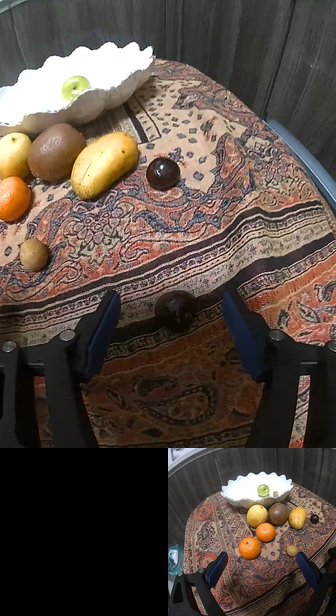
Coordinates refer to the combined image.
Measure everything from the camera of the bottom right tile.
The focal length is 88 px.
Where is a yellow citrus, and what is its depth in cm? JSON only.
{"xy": [256, 515], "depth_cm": 20.7}
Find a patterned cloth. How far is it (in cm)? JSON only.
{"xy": [248, 580], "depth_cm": 15.0}
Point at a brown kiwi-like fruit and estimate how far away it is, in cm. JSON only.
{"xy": [278, 513], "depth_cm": 21.7}
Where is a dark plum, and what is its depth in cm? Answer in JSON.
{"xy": [314, 519], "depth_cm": 22.3}
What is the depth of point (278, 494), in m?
0.313
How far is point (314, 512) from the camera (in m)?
0.261
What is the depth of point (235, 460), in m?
0.411
